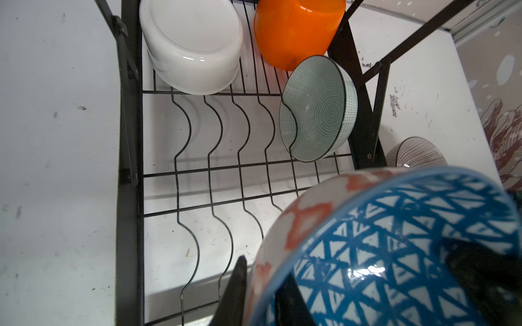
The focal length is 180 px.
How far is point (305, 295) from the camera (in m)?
0.107
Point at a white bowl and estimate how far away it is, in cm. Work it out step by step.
Pixel: (194, 45)
Opposite edges: (147, 47), (241, 47)
Size in pixels = 241 − 147 = 94 px
True size ≈ 9.4 cm
Depth = focal length × true size / size in pixels = 180 × 9.4 / 94 = 18.0 cm
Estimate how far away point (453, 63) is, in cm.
47.2
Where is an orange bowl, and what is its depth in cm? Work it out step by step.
Pixel: (296, 30)
Opposite edges: (254, 35), (334, 35)
Size in pixels = 334 − 254 = 80 px
True size ≈ 10.7 cm
Depth = focal length × true size / size in pixels = 180 × 10.7 / 80 = 24.1 cm
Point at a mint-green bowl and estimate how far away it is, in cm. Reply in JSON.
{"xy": [316, 113], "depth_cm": 22.8}
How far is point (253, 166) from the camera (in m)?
0.240
